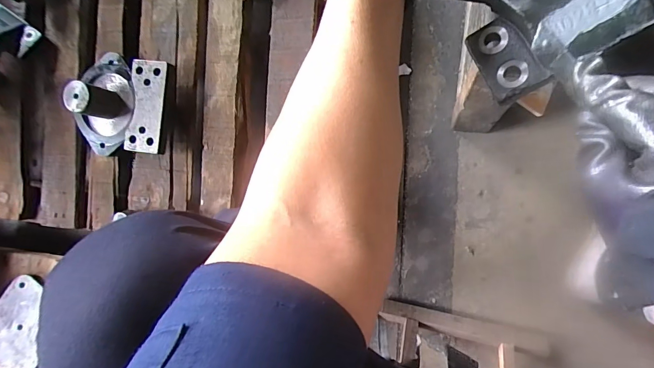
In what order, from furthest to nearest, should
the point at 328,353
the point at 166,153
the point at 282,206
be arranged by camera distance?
1. the point at 166,153
2. the point at 282,206
3. the point at 328,353

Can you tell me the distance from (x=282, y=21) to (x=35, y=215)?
0.499 metres

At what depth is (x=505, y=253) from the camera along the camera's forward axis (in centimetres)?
62.1

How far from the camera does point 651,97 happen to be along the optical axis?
0.706 feet

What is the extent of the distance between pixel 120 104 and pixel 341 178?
527 millimetres

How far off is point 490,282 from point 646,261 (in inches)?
17.19

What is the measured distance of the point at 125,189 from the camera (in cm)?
61.0

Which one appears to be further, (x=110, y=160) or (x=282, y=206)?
(x=110, y=160)

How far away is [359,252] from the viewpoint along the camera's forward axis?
0.167m

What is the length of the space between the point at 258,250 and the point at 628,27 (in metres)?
0.279

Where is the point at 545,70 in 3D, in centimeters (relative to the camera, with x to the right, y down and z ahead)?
(15.8, -8.2, 26.2)

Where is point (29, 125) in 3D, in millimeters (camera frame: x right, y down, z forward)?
(-469, -92, 572)

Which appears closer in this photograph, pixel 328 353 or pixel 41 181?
pixel 328 353

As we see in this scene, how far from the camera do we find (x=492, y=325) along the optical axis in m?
0.618

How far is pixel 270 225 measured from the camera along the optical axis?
16.4cm

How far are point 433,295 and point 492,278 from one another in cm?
10.4

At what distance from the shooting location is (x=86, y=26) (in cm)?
59.4

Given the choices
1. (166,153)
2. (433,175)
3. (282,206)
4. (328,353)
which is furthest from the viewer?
(433,175)

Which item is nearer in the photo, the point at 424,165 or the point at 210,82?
the point at 210,82

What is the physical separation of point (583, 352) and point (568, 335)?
3.0 centimetres

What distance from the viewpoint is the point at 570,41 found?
25.1 centimetres

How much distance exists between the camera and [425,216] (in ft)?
2.103

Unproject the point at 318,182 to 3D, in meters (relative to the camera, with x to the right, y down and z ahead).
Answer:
(-0.004, -0.001, 0.174)
